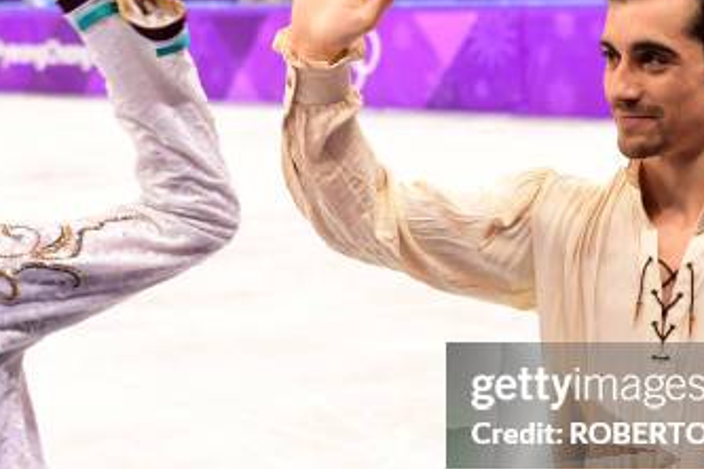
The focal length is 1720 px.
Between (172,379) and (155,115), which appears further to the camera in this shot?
(172,379)

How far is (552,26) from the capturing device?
15.3 metres

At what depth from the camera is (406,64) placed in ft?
54.6

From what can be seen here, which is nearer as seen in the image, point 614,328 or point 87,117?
point 614,328

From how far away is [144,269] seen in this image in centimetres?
196

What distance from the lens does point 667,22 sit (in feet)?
7.77

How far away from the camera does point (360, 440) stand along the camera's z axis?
5846 millimetres

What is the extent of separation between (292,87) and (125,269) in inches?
18.2

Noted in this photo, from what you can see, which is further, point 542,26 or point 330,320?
point 542,26

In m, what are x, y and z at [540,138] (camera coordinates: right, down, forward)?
(1.49, -0.76, 13.64)

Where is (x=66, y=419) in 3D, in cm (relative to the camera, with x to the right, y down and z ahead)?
(-104, 67, 625)

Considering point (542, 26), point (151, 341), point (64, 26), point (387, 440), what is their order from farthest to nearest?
point (64, 26) → point (542, 26) → point (151, 341) → point (387, 440)

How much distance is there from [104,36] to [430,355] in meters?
5.23

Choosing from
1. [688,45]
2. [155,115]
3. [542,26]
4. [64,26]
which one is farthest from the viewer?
[64,26]

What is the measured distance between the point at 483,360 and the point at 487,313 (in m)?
1.60

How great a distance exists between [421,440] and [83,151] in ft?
28.9

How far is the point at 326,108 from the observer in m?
2.31

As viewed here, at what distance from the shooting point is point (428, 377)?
6727mm

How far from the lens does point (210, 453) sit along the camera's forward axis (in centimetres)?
575

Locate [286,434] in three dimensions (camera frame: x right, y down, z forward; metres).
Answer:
(-0.23, 0.69, 5.91)

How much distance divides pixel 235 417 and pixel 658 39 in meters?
4.00

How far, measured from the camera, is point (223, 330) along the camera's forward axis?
760cm

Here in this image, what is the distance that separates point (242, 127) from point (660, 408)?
1328 centimetres
